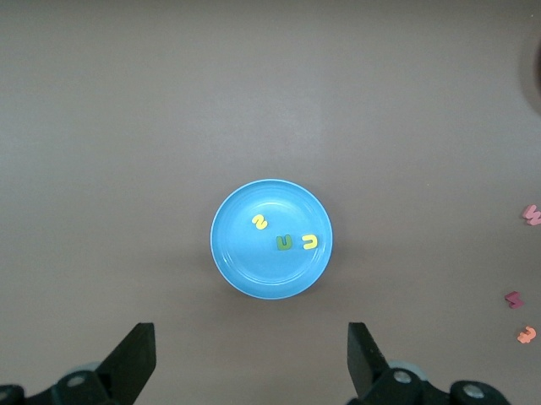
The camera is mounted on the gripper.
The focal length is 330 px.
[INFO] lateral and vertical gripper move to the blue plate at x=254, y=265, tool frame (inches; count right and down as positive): [-1, 3]
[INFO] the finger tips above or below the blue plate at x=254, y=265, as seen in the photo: below
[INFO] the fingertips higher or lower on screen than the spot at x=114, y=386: higher
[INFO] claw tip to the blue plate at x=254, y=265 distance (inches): 16
